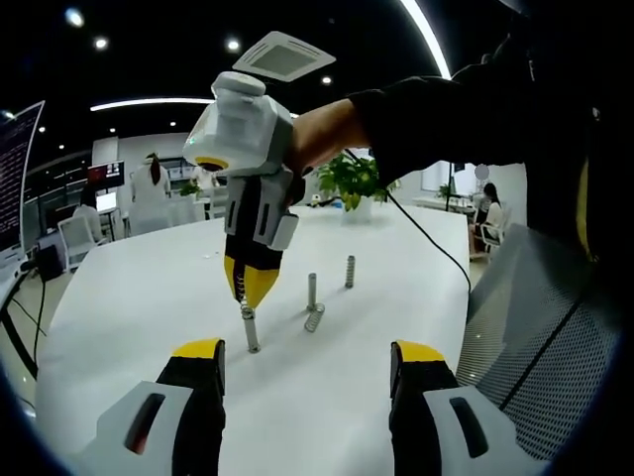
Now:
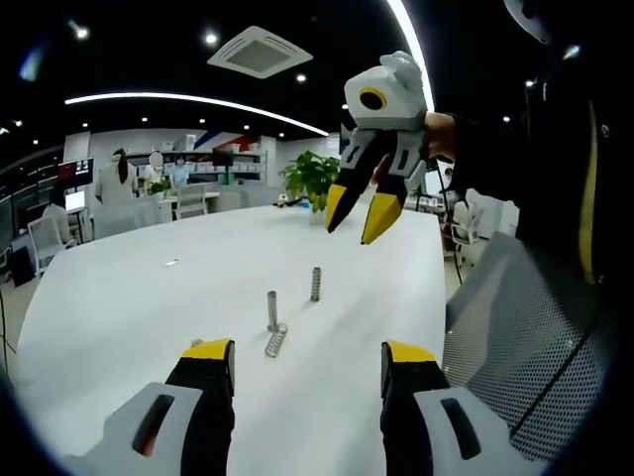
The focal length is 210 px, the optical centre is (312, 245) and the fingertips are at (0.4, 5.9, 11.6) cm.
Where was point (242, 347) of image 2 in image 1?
[283, 323]
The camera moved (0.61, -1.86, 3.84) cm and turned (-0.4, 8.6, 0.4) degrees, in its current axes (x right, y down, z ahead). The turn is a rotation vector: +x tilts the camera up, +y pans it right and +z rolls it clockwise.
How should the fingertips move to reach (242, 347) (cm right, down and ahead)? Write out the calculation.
Same point in image 1: (283, 323)
Lens distortion: too large to triangulate
Depth by eye ~ 22.7 cm
Right of the camera ~ -8.7 cm
Down from the camera ~ 12.5 cm
From the fingertips = (right, down, depth) - fingertips = (-8.7, 12.5, 22.7) - (0.4, 5.9, 11.6) = (-9.1, 6.6, 11.1) cm
Is that point where the fingertips would close? no
